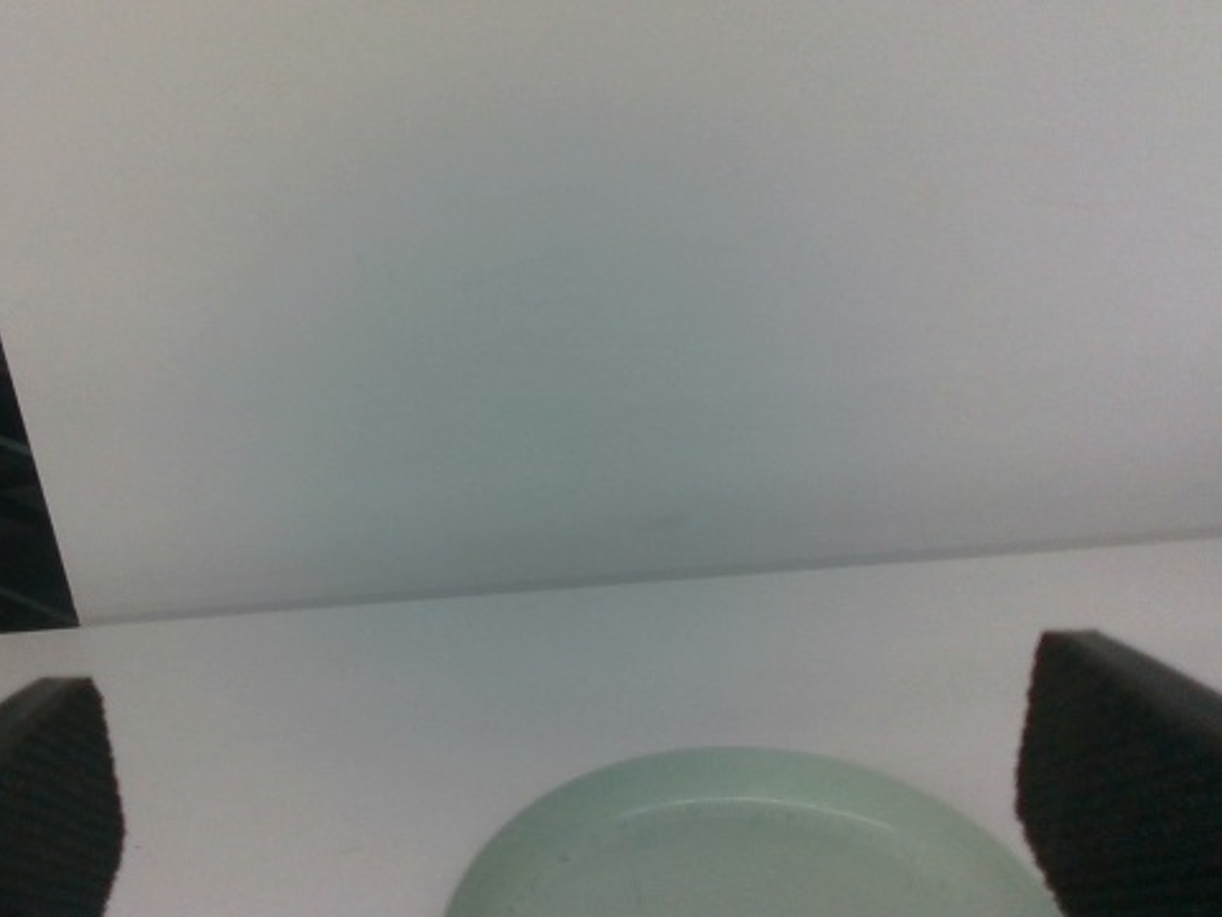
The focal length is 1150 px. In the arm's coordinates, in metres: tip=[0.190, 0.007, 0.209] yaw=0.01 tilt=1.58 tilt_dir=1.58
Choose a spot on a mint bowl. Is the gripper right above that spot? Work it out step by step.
Mint bowl: at (765, 829)
Where the gripper would land: below the picture
Gap right in the picture ≈ 0.068 m
Gap up in the picture ≈ 0.229 m
Picture right, in the arm's axes = (cos(yaw), sin(yaw)) = (cos(0.01), sin(0.01)) = (1.000, 0.010)
Picture up, in the arm's axes = (-sin(yaw), cos(yaw)) = (-0.010, 1.000)
Move = gap right * picture right + gap up * picture up = 0.068 * (1.000, 0.010) + 0.229 * (-0.010, 1.000) = (0.066, 0.230) m
New position = tip + move = (0.190, 0.007) + (0.066, 0.230) = (0.256, 0.237) m
Distance to move = sqrt(0.066^2 + 0.230^2) = 0.239 m
Lined up (within 0.02 m)? 0.239 >= 0.02, so no
